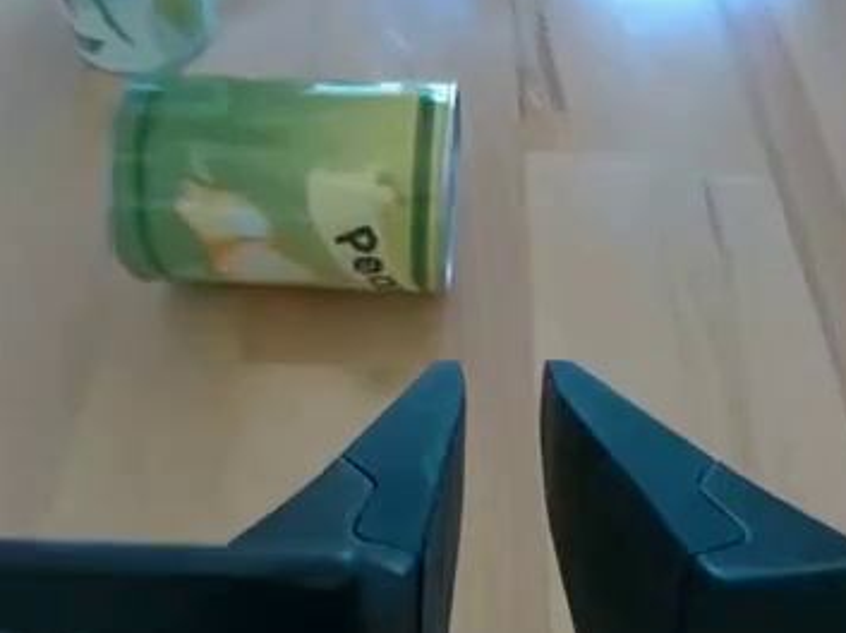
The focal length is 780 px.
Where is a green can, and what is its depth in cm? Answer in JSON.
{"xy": [283, 178], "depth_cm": 21.1}
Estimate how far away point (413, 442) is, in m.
0.078
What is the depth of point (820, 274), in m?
0.264
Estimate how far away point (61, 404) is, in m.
0.244
